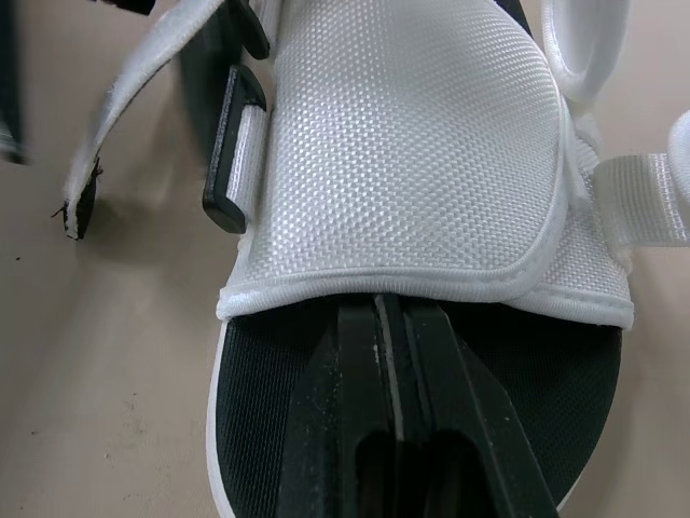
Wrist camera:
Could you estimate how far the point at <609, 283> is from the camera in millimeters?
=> 108 millimetres
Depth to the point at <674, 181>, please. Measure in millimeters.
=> 107 millimetres
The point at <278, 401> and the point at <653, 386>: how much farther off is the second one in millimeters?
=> 52 millimetres
